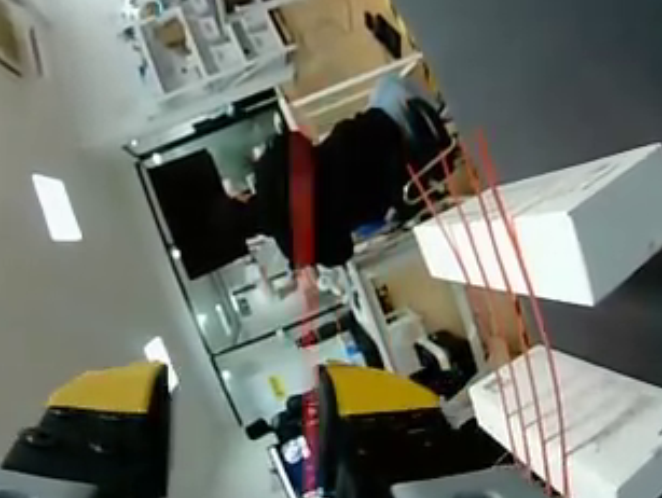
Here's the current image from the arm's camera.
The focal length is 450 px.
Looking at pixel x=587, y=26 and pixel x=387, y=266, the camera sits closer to pixel x=587, y=26.
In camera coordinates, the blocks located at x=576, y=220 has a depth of twenty-three centimetres.
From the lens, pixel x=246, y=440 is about five hundred sixty-five centimetres away.
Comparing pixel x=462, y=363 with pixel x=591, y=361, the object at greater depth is pixel x=462, y=363.
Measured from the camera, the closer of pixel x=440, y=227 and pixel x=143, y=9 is pixel x=440, y=227.
